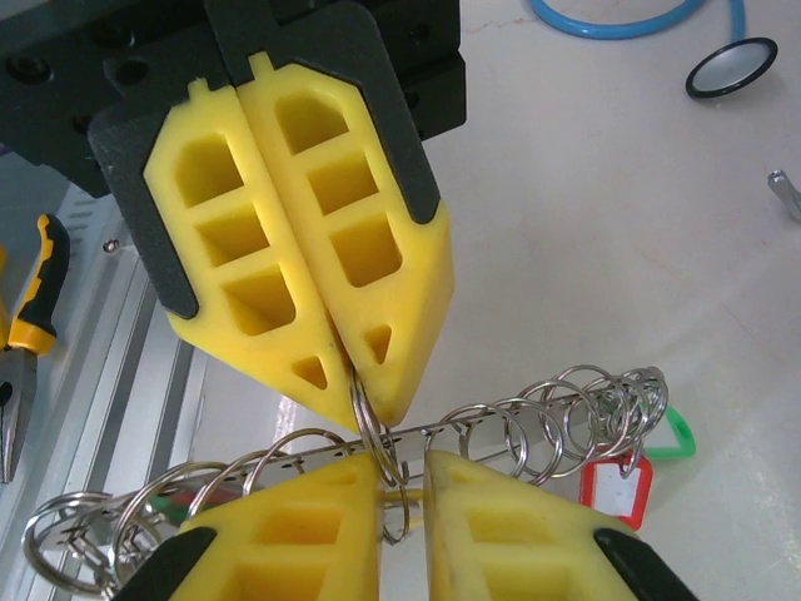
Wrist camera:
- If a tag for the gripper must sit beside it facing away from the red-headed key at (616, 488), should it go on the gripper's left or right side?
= left
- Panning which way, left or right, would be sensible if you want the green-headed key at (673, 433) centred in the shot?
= right
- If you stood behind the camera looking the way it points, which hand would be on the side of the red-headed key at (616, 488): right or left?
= right
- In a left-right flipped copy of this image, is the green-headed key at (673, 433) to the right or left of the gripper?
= left
